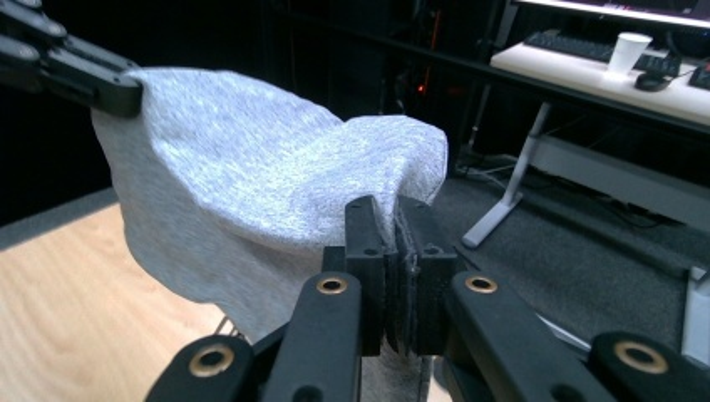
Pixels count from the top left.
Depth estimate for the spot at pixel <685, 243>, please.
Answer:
1592 millimeters
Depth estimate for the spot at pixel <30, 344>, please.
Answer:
391 millimeters
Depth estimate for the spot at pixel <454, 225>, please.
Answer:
1592 millimeters
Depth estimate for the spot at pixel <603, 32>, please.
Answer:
1308 millimeters
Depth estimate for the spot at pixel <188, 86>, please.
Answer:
203 millimeters
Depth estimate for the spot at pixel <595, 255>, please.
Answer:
1498 millimeters
